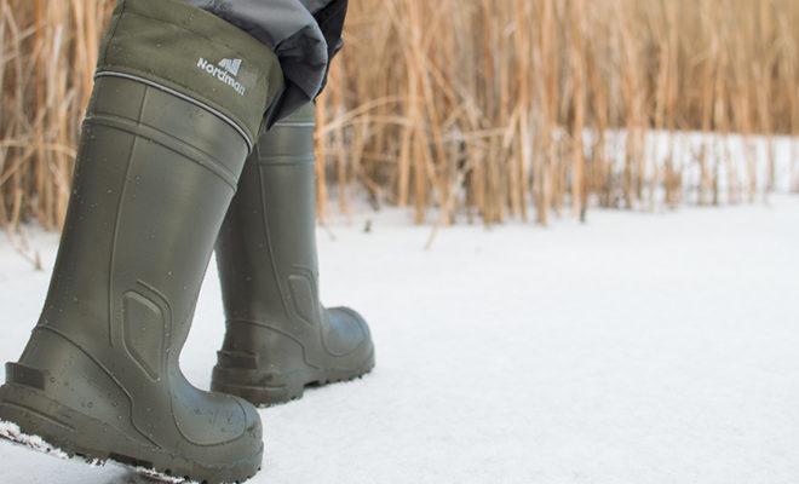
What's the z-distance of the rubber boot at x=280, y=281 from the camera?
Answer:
186 centimetres
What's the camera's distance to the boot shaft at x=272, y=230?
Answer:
185 centimetres
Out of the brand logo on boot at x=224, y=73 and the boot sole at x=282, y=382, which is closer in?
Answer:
the brand logo on boot
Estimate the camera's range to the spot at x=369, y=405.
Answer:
188 centimetres
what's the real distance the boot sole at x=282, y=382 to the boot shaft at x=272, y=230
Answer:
19 centimetres
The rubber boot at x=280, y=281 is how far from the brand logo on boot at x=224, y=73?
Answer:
41 centimetres
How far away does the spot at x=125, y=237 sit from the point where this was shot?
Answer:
150 centimetres
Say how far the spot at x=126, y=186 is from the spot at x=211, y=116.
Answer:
11 centimetres
